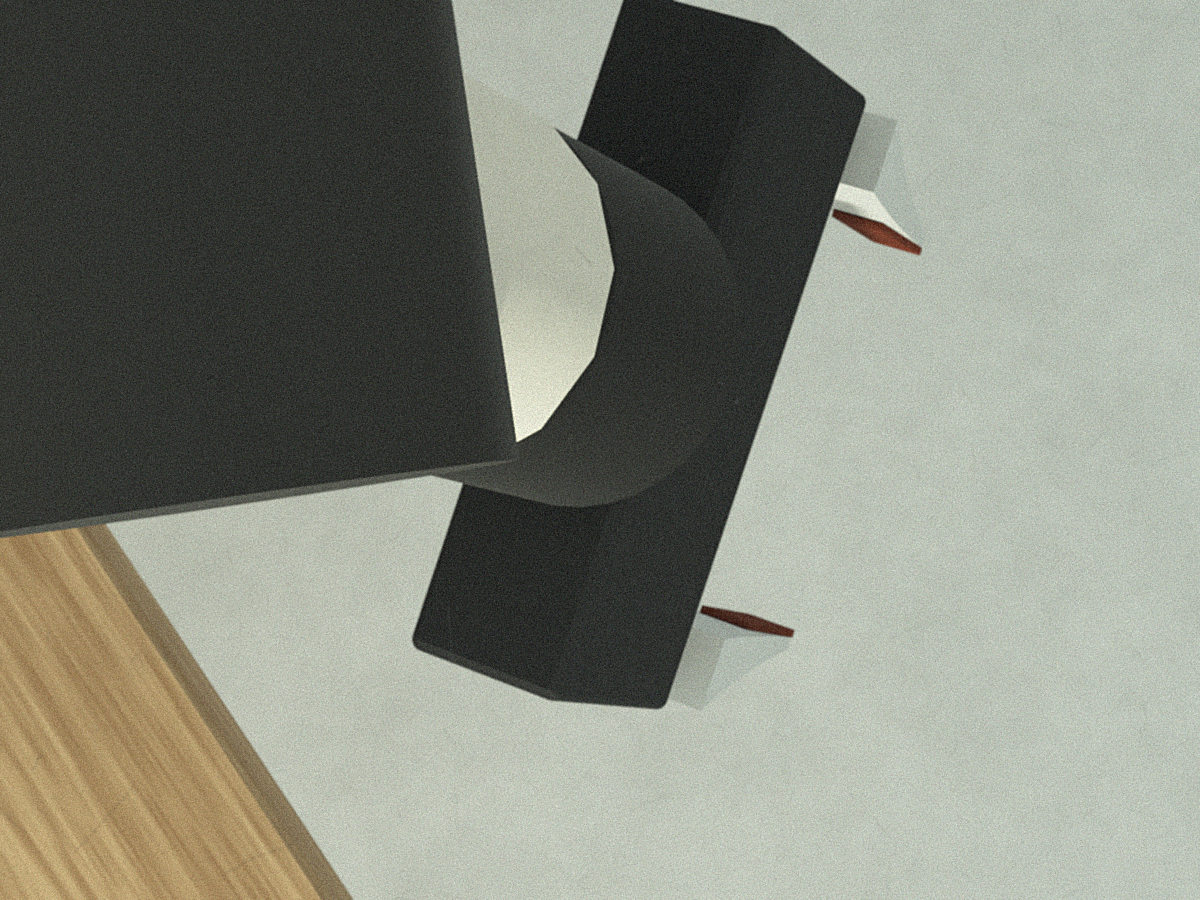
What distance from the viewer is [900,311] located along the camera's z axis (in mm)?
1487

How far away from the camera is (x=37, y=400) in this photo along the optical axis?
293 millimetres

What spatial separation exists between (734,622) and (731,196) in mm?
118

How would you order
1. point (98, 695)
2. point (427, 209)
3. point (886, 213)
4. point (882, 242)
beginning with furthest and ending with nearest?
point (98, 695) > point (882, 242) > point (886, 213) > point (427, 209)

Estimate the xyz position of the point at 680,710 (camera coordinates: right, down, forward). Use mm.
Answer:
(43, 139, 1484)

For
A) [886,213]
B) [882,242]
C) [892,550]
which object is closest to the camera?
[886,213]

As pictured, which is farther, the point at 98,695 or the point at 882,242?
the point at 98,695

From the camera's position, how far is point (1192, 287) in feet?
4.879

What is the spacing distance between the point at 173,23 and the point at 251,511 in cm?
120.5

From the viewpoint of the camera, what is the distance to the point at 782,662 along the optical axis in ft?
4.870

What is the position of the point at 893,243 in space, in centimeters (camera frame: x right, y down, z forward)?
(5.8, -4.1, 54.7)

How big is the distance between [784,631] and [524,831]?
0.951 metres

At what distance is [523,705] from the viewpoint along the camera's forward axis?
4.869 feet

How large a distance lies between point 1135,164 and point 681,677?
1055 millimetres

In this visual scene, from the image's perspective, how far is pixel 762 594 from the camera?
148.5 centimetres

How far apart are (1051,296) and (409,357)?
1.215m

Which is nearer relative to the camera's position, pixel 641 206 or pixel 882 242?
pixel 641 206

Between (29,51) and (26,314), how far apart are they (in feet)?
0.090

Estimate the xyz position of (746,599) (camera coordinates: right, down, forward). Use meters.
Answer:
(0.078, 0.080, 1.485)

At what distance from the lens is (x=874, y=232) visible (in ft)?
1.762

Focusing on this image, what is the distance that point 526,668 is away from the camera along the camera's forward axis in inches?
17.31

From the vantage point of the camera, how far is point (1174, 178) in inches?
58.58
